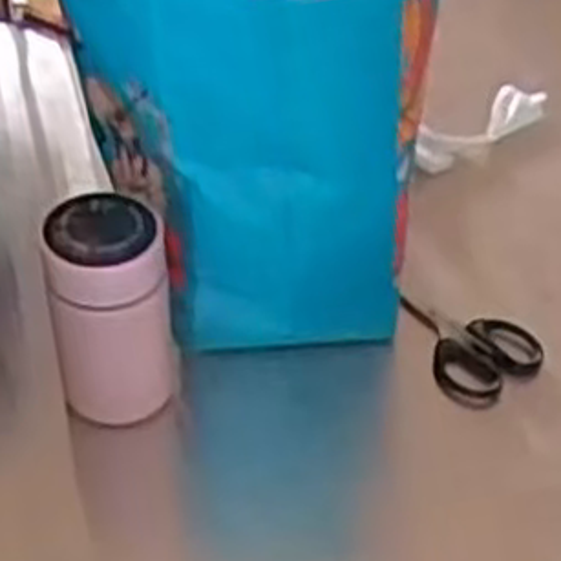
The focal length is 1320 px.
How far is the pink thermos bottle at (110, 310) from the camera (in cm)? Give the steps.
Opposite edges: (96, 191), (123, 428)
Actual size: about 13.2 cm
Size in the image = sqrt((123 - 96)^2 + (428 - 191)^2) = 239 px
Depth = focal length * actual size / size in the image = 1320 * 13.2 / 239 = 72.9 cm
